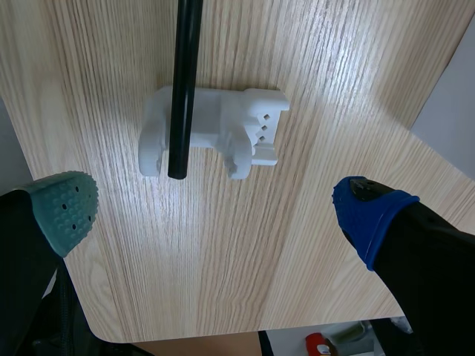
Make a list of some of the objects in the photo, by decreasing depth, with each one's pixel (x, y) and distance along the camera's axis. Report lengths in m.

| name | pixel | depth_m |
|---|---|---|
| white plastic bracket | [241, 126] | 0.166 |
| black rod | [189, 12] | 0.133 |

